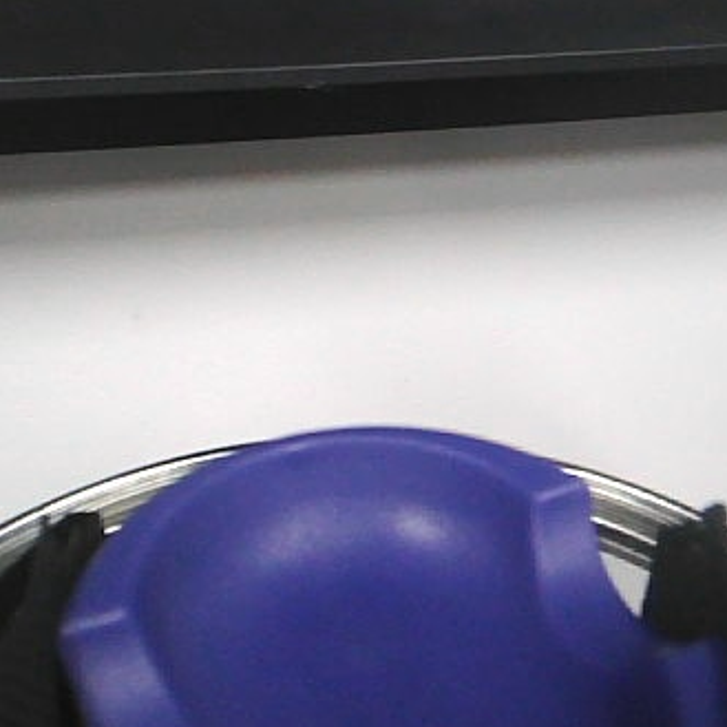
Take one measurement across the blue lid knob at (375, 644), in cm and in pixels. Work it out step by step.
True size ≈ 5.3 cm
Edges: (62, 644), (708, 644)
Size in pixels = 708 − 62 = 646 px
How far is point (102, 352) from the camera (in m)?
0.40
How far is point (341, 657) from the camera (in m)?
0.10
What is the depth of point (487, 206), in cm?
42.0
